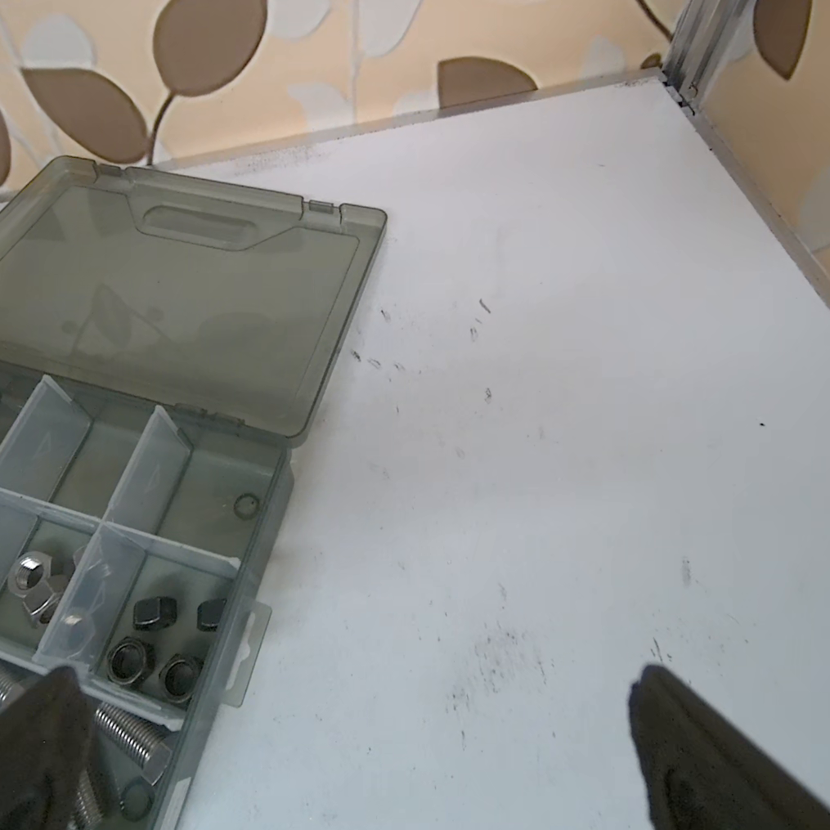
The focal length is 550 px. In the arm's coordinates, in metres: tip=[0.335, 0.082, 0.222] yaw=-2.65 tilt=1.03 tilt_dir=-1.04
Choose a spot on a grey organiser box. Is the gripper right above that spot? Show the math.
Grey organiser box: at (173, 320)
Where the gripper would land: (381, 734)
Offset right in the picture ≈ -0.141 m
Offset up in the picture ≈ 0.239 m
Picture right, in the arm's axes = (cos(yaw), sin(yaw)) = (cos(-2.65), sin(-2.65)) = (-0.882, -0.472)
Picture up, in the arm's axes = (-sin(yaw), cos(yaw)) = (0.472, -0.882)
Move = offset right × picture right + offset up × picture up = -0.141 × (-0.882, -0.472) + 0.239 × (0.472, -0.882) = (0.237, -0.144) m
Target = tip + move = (0.335, 0.082) + (0.237, -0.144) = (0.572, -0.062) m
Distance to move = √(0.237² + (-0.144)²) = 0.277 m
Lined up (within 0.02 m)? 0.277 ≥ 0.02, so no
